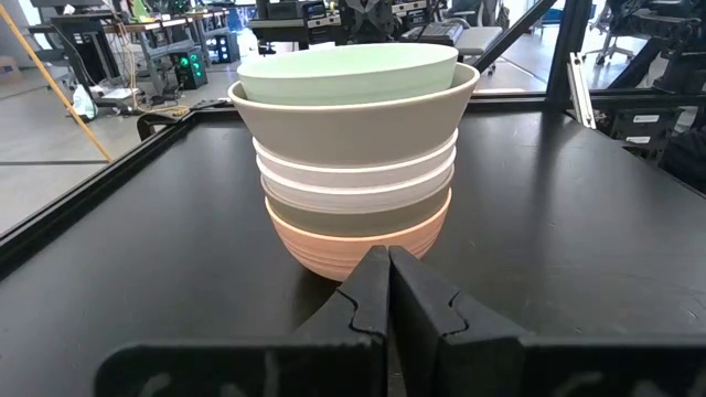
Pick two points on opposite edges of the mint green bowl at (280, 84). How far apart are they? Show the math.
Real span ≈ 12.1 cm
Opposite edges: (242, 82), (454, 67)
Span in the image = √((454 − 242)² + (82 − 67)²) = 213 px
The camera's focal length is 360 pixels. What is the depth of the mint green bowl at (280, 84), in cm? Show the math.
Distance = focal length × real span ÷ span in the image = 360 × 12.1 ÷ 213 = 20.5 cm
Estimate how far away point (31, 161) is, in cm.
311.9
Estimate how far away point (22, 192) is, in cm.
262.0
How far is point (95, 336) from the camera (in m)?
0.274
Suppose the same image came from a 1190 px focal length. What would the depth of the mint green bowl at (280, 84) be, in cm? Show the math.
Distance = focal length × real span ÷ span in the image = 1190 × 12.1 ÷ 213 = 67.6 cm
